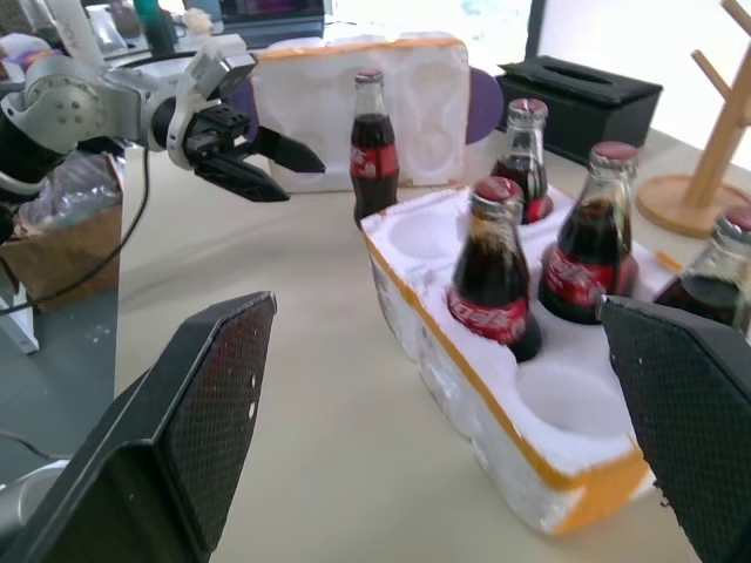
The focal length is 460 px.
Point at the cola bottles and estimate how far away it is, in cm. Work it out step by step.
Position in the image: (492, 289)
Edges: (475, 187), (496, 340)
Size in the image = sqrt((496 - 475)**2 + (340 - 187)**2) = 154 px
True size ~ 9.3 cm
Distance from the camera = focal length * true size / size in the image = 460 * 9.3 / 154 = 27.8 cm
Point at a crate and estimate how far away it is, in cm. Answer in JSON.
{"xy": [503, 411], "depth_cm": 23.6}
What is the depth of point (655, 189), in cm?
57.1
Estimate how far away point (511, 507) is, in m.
0.29
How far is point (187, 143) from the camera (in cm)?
37.4
